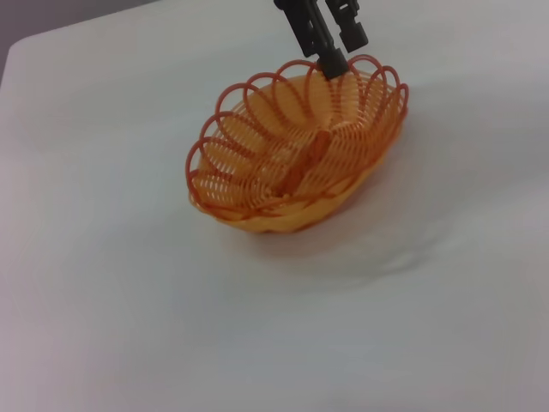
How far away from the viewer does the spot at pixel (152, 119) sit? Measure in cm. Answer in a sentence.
Along the camera's viewing axis, the spot at pixel (152, 119) is 49.2 centimetres out.

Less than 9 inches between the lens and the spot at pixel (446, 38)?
No

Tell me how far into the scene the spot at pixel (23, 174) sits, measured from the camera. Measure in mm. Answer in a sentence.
In this image, the depth of the spot at pixel (23, 174) is roughly 453 millimetres.

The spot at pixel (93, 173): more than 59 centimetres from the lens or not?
No

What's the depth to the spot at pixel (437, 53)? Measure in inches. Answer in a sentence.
In this image, the depth of the spot at pixel (437, 53) is roughly 19.7 inches.

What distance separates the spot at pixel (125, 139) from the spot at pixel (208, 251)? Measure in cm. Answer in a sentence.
The straight-line distance between the spot at pixel (125, 139) and the spot at pixel (208, 251) is 18.3 centimetres.

